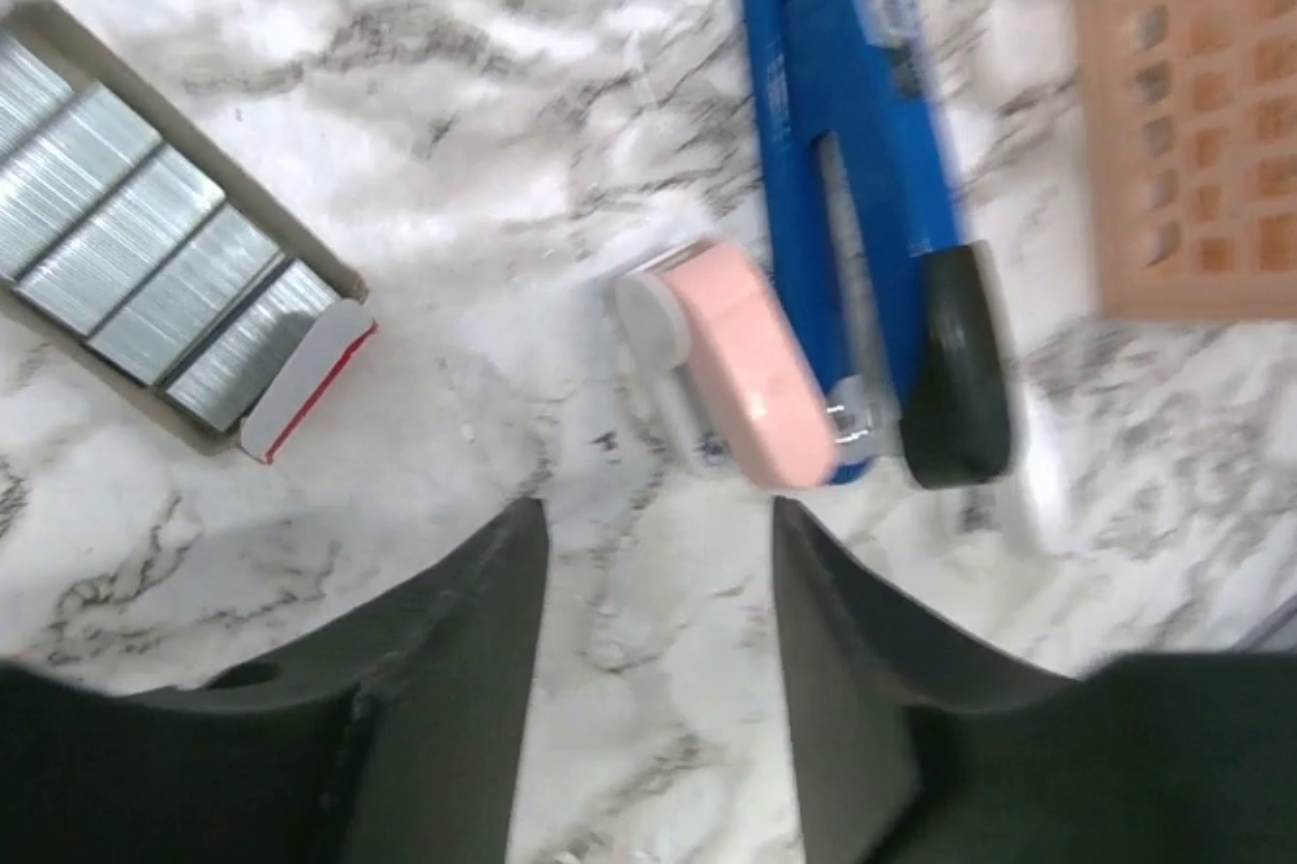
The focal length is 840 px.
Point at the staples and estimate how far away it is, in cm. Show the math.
Location: (105, 246)
Edge pixels: (50, 314), (195, 166)
Span in the image = sqrt((195 - 50)^2 + (314 - 166)^2) = 207 px
Physical span: about 3.5 cm
Depth = focal length * physical span / span in the image = 840 * 3.5 / 207 = 14.2 cm
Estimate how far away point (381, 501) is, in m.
0.184
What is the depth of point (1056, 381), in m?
0.354
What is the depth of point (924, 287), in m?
0.213
